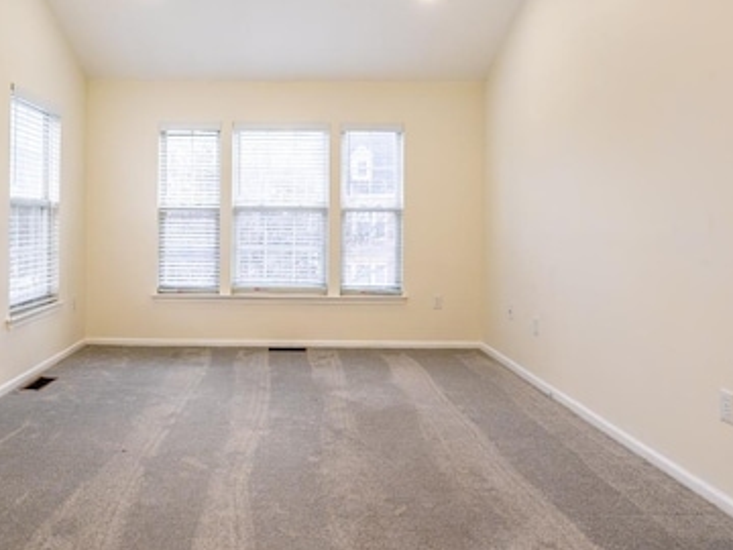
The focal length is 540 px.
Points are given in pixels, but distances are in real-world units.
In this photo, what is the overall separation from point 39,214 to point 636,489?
399cm

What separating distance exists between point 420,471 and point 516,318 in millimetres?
2123

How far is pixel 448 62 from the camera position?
474 cm

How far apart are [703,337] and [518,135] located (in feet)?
7.42

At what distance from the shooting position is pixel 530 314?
4195mm

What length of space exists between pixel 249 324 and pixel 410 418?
83.7 inches

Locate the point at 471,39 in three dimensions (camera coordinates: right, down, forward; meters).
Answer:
(0.83, -1.95, 4.49)

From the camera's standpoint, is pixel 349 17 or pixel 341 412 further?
pixel 349 17

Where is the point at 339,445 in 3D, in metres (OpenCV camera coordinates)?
(-0.17, 0.84, 2.85)

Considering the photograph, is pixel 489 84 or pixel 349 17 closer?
pixel 349 17

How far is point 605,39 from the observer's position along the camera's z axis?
310 centimetres

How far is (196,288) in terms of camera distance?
4.87 m

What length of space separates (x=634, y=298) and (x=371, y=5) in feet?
8.96

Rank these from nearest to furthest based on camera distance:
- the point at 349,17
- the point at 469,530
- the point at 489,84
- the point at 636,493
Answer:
the point at 469,530 < the point at 636,493 < the point at 349,17 < the point at 489,84

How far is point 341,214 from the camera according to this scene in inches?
197

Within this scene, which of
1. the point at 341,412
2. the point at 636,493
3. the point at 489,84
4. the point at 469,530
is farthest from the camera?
the point at 489,84

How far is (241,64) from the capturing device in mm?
4492

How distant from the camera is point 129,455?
8.40 feet

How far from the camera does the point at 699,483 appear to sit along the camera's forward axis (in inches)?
100

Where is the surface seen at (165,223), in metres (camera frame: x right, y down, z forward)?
(-1.87, -0.48, 4.77)

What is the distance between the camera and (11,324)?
3332 mm

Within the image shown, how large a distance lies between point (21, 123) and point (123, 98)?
128 centimetres

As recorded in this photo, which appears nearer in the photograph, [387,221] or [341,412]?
[341,412]
